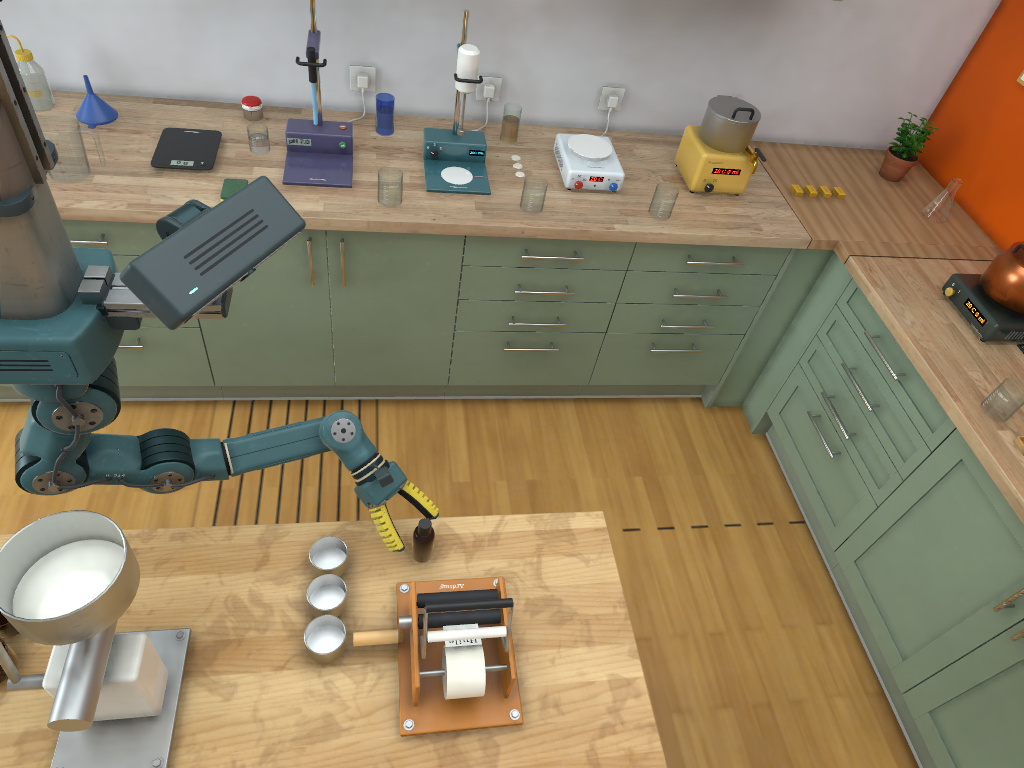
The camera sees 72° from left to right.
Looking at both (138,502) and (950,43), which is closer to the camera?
(138,502)

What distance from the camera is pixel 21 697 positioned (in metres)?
1.08

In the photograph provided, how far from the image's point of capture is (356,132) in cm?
231.3

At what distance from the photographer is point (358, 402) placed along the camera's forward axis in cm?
272.1

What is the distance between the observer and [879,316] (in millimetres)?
2174

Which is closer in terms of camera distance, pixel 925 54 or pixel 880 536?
pixel 880 536

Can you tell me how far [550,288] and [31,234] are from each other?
171.4cm

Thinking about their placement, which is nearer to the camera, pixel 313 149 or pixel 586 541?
pixel 586 541

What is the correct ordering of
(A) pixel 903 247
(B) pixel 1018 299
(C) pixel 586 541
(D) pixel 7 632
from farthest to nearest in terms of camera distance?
(A) pixel 903 247 > (B) pixel 1018 299 > (C) pixel 586 541 > (D) pixel 7 632

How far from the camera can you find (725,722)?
210.7cm

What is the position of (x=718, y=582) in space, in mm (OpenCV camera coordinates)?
(713, 686, 2422)

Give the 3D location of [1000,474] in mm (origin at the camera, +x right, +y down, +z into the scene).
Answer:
(1192, 221, 1710)

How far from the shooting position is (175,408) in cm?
257.8

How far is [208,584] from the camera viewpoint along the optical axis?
1.24 m

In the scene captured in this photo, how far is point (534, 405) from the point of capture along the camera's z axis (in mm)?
2842

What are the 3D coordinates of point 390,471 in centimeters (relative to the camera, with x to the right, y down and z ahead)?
(-22.0, 15.8, 126.8)

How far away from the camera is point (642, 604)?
2.33m

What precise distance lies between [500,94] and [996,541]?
199.5 cm

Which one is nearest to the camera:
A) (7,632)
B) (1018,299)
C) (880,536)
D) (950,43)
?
(7,632)

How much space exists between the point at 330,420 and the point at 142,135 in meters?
1.45

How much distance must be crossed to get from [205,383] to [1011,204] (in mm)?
2835

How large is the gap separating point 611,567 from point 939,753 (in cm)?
132.6

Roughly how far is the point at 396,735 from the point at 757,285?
6.332ft
